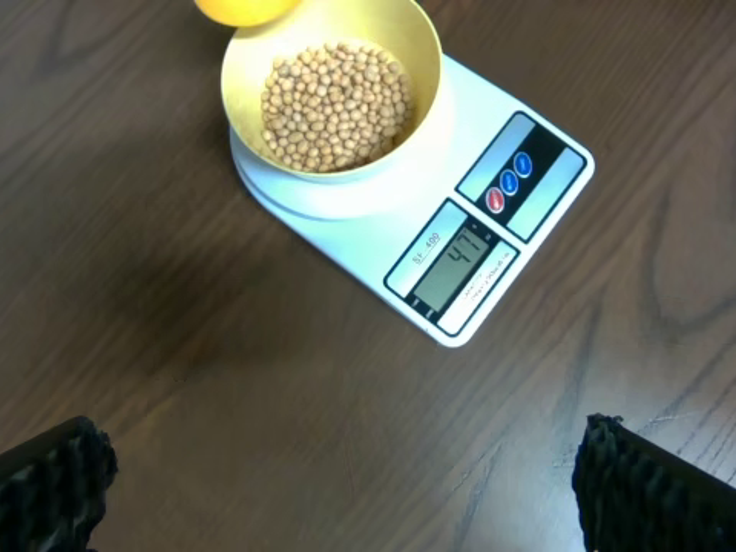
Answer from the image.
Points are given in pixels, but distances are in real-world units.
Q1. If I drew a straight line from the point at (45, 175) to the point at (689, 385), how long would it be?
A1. I get 45.2cm.

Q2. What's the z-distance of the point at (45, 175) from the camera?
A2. I'd say 35.6cm.

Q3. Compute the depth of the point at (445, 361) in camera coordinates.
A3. Roughly 30.8cm from the viewpoint.

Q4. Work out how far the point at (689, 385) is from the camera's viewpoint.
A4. Close to 29.6cm.

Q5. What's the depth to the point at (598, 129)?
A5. Around 33.3cm.

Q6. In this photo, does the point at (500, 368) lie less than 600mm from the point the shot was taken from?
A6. yep

